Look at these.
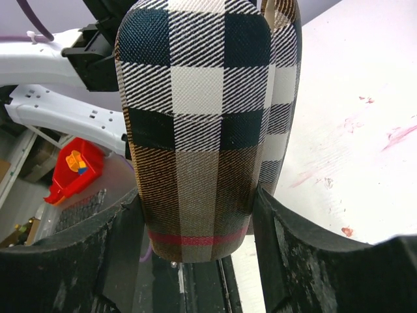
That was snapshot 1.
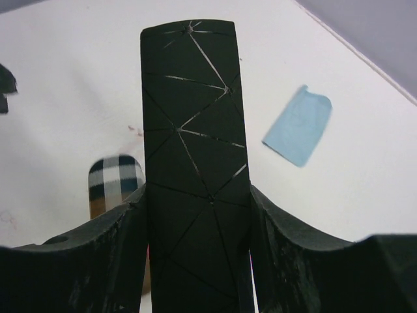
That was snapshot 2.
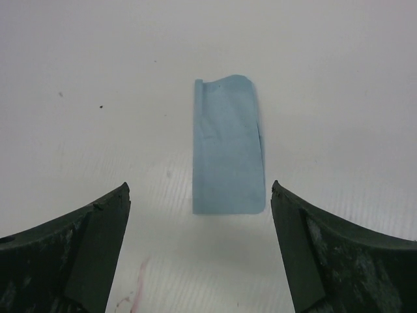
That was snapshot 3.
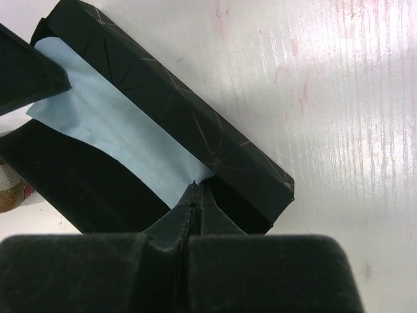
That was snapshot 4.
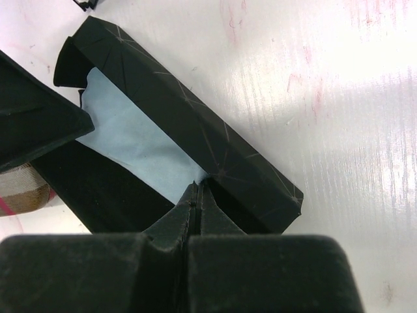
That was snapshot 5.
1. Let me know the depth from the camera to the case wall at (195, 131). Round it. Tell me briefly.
It's roughly 13 cm from the lens.
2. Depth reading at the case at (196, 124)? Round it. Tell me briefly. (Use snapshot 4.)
Roughly 13 cm from the viewpoint.
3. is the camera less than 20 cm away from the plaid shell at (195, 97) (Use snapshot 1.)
Yep.
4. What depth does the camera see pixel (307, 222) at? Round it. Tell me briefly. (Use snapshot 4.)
15 cm.
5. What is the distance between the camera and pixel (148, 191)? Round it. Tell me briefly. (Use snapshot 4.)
Maybe 16 cm.
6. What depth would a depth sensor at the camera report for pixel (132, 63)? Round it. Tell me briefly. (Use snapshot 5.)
It's roughly 14 cm from the lens.
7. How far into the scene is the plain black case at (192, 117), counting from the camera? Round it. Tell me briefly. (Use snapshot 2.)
About 13 cm.
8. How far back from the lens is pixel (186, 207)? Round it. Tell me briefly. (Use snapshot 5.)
Looks like 11 cm.
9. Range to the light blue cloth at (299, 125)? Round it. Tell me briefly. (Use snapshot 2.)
The light blue cloth at (299, 125) sits about 39 cm away.
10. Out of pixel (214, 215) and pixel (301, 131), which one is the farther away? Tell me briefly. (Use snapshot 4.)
Pixel (301, 131) is further.
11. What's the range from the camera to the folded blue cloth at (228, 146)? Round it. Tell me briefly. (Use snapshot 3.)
Estimated at 25 cm.
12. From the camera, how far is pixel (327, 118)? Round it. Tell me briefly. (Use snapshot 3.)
About 24 cm from the camera.
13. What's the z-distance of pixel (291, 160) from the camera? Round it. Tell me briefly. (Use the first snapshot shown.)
It's roughly 41 cm from the lens.
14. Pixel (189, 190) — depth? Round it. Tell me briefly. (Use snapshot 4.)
Looks like 13 cm.
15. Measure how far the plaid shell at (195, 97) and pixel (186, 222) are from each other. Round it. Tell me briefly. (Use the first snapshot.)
Best guess: 6 cm.
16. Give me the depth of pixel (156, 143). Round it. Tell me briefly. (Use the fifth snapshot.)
The depth is 16 cm.
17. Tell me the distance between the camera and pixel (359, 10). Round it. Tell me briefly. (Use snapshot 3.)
I'd say 25 cm.
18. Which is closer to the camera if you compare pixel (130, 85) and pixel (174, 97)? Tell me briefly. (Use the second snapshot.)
Pixel (174, 97) is nearer.
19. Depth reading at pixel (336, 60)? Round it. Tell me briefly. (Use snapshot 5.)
About 13 cm.
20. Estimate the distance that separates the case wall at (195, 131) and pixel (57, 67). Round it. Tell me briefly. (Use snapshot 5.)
10 cm
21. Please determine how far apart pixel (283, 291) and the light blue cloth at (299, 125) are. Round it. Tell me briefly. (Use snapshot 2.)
approx 35 cm
